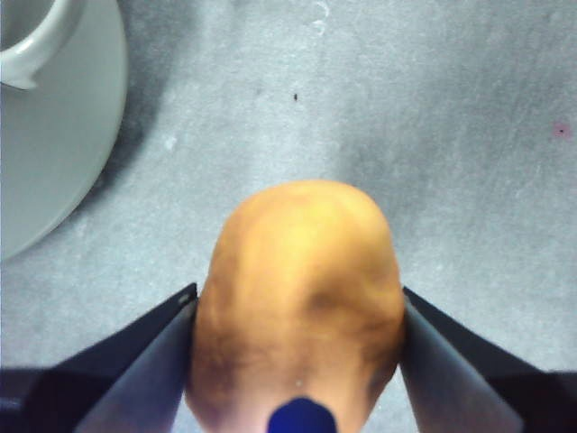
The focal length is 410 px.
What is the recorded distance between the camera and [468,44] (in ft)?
0.820

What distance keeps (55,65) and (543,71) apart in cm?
26.3

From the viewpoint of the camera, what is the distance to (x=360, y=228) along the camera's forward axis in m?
0.101

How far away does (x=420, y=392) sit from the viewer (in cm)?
10.7

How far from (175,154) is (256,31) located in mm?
96

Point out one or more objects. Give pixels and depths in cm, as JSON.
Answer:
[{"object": "potato", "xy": [298, 303], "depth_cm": 8.8}]

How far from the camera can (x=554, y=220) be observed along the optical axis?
0.241 metres

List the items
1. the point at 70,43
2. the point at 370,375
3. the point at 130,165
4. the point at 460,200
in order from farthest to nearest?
the point at 130,165 → the point at 460,200 → the point at 70,43 → the point at 370,375

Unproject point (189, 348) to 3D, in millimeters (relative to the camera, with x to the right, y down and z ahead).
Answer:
(-30, 38, 116)

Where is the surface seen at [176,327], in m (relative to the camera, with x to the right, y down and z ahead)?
(-0.031, 0.029, 0.105)

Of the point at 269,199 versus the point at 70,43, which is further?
the point at 70,43

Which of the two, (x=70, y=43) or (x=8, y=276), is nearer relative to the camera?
(x=70, y=43)

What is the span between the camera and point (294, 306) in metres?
0.087

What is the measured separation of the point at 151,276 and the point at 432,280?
17.8 centimetres

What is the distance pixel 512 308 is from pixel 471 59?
0.152 metres

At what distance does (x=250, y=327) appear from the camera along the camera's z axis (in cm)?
8.9

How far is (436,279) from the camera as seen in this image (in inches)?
9.72

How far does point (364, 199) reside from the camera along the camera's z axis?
111 millimetres
